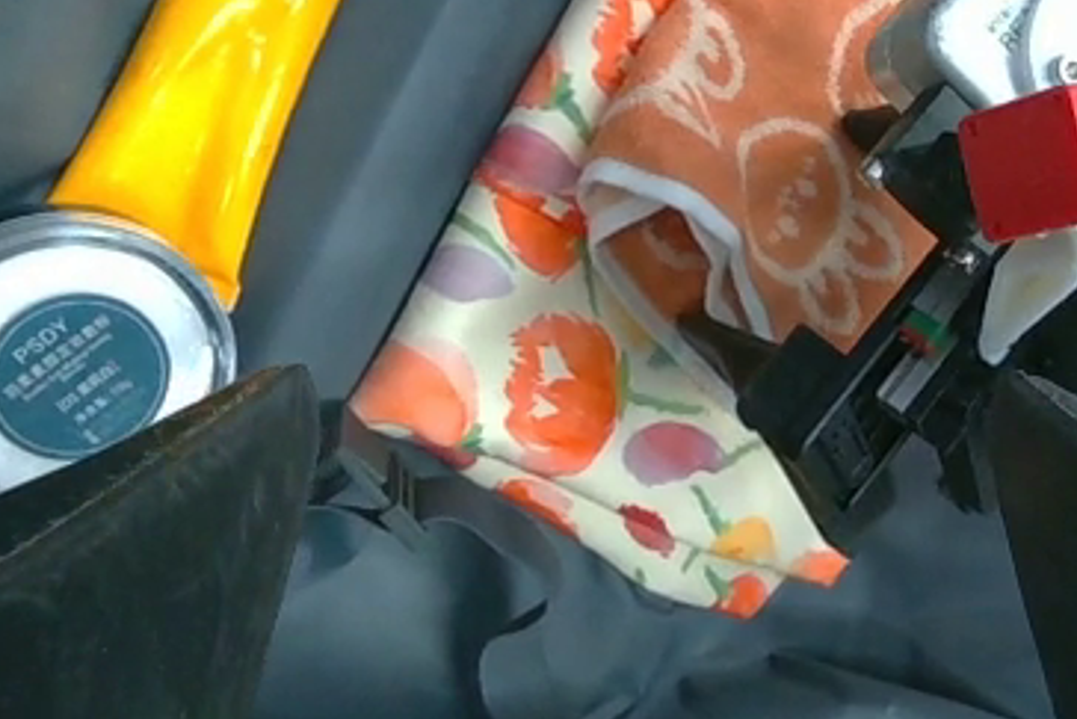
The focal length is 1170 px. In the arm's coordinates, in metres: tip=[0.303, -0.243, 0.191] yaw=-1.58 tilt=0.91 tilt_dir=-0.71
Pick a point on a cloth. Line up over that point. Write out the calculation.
Cloth: pixel (513, 368)
Where the gripper would land: (237, 221)
Gap right in the picture ≈ 0.061 m
Gap up in the picture ≈ -0.043 m
Picture right, in the arm's axes = (cos(yaw), sin(yaw)) = (cos(-1.58), sin(-1.58)) = (-0.009, -1.000)
Picture up, in the arm's axes = (-sin(yaw), cos(yaw)) = (1.000, -0.009)
Move = gap right · picture right + gap up · picture up = 0.061 · (-0.009, -1.000) + (-0.043) · (1.000, -0.009) = (-0.044, -0.061) m
Goal = tip + move = (0.303, -0.243) + (-0.044, -0.061) = (0.259, -0.304) m
Length of the move = √((-0.044)² + (-0.061)²) = 0.075 m
Already lined up (within 0.02 m)? 0.075 ≥ 0.02, so no
